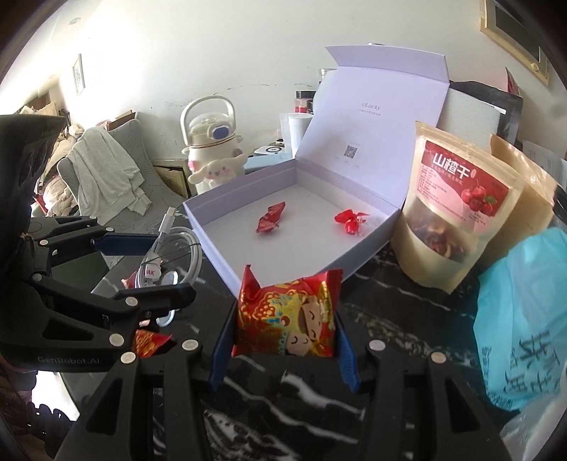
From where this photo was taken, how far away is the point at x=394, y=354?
Approx. 67 mm.
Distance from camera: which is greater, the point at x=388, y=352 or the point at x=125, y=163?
The point at x=125, y=163.
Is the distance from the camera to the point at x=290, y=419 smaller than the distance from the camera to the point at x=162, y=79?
Yes.
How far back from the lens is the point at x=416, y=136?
Approx. 185 mm.
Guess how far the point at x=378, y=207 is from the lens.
Approx. 278 mm.
